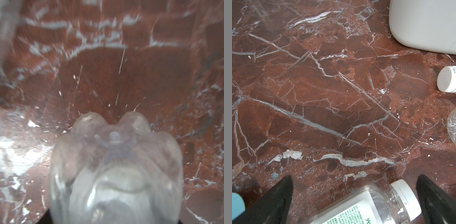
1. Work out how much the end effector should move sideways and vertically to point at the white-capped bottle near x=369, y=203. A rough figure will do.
right 2 cm, down 6 cm
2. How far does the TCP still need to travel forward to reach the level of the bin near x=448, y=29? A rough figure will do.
16 cm
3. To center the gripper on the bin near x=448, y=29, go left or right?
right
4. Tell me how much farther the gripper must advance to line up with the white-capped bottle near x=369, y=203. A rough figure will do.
2 cm
